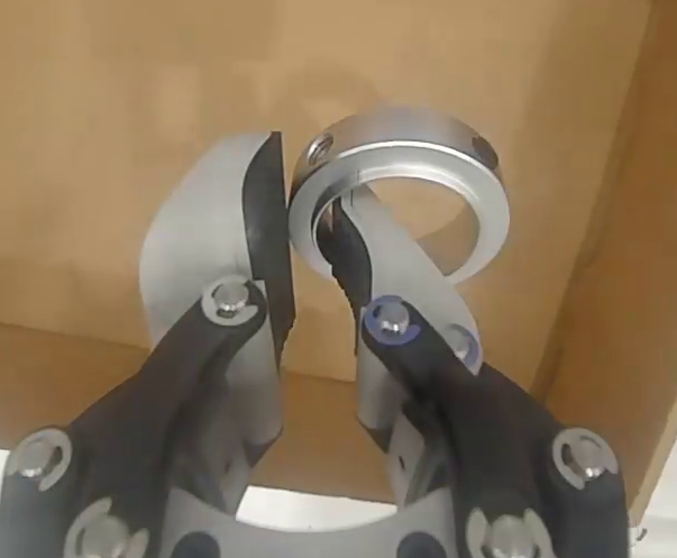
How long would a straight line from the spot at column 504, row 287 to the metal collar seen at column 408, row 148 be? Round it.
5 in
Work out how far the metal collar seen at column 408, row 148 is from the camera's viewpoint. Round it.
5 in
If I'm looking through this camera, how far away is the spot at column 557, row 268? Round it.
9 in
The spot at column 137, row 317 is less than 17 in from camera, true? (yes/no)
Yes
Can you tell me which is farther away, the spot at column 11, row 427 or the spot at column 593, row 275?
The spot at column 593, row 275
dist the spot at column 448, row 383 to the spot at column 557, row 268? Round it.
6 in
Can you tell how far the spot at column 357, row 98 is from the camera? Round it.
8 in
